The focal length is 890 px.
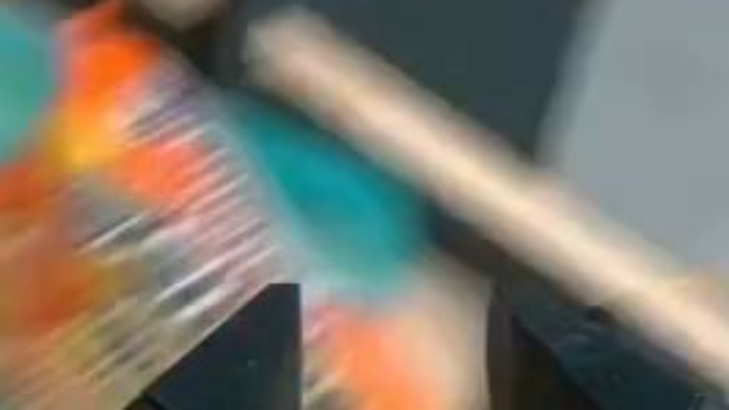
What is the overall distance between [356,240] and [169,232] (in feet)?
0.350

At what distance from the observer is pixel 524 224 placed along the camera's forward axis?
299mm

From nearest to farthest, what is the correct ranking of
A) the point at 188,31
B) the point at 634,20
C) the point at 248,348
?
the point at 248,348, the point at 188,31, the point at 634,20

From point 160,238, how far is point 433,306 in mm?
130

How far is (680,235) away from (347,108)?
126.3cm

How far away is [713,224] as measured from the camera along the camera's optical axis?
1463mm

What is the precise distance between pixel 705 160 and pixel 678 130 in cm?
7.0

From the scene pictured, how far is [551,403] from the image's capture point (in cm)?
8.4

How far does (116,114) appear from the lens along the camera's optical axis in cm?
18.8

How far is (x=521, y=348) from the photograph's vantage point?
3.55 inches

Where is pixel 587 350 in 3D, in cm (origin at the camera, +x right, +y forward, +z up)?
(2.1, 8.5, -1.4)

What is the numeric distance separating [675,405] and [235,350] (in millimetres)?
39

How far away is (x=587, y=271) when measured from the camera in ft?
1.000

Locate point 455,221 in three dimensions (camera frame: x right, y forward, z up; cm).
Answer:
(2.9, 29.1, -0.5)

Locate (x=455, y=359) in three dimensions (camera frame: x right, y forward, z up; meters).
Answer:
(0.029, 0.295, -0.050)

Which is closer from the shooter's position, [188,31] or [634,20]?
[188,31]

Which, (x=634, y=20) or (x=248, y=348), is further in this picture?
(x=634, y=20)

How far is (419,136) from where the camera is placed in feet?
0.960

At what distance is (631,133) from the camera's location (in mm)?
1429

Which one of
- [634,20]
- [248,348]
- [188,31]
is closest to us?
[248,348]

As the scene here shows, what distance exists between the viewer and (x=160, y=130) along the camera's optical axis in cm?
19.1
